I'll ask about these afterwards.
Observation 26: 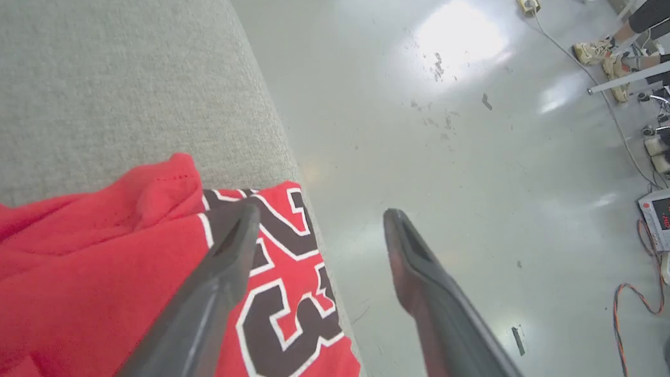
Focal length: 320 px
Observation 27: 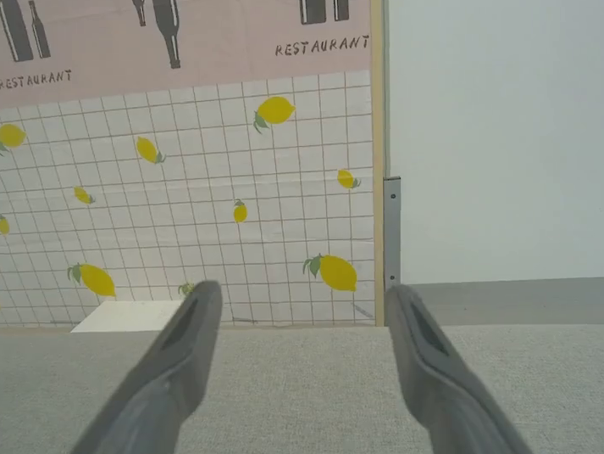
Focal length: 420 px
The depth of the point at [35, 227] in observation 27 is 39.3 in.
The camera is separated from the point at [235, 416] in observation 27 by 12.4 in.
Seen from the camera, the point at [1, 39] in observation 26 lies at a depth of 5.0 in.
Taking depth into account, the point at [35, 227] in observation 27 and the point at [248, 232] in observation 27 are 21.1 in apart.
